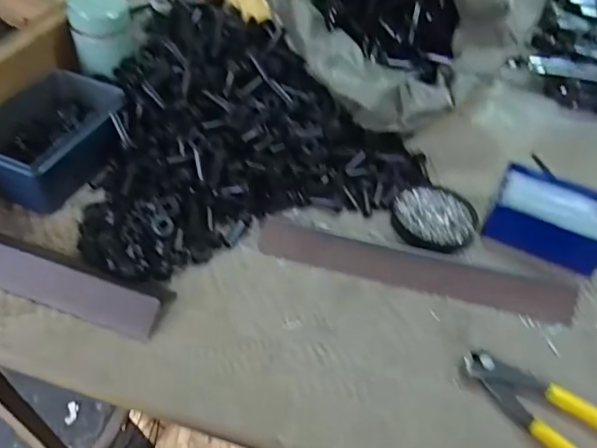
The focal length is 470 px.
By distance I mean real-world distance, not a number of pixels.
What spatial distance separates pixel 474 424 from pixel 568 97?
52.7 cm

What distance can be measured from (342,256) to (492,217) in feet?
0.54

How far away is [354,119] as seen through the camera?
21.41 inches

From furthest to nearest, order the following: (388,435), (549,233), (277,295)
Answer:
(549,233) > (277,295) > (388,435)

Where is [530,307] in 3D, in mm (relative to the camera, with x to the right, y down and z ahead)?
(208, 75, 433)

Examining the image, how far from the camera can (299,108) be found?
1.663ft

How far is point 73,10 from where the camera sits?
1.661ft

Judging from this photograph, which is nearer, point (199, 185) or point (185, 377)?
point (185, 377)

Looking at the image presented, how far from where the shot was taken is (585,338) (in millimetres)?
424

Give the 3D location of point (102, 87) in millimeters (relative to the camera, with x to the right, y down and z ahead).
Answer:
(-217, -151, 509)

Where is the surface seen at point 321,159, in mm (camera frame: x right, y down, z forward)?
(24, -69, 500)

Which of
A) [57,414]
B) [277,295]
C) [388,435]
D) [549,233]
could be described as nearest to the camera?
[388,435]

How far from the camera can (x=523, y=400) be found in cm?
36.5

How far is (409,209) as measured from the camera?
1.612 ft

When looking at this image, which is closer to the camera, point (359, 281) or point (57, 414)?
point (359, 281)

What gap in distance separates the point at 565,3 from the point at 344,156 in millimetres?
496

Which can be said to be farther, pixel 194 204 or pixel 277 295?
pixel 194 204

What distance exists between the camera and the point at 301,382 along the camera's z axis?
1.184 feet

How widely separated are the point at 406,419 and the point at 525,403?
0.309 feet

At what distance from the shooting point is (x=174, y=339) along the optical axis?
372 millimetres

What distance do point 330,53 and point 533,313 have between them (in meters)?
0.32

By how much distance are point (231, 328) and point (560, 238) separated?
31.1 centimetres

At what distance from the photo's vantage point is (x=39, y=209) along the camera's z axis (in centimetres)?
44.2
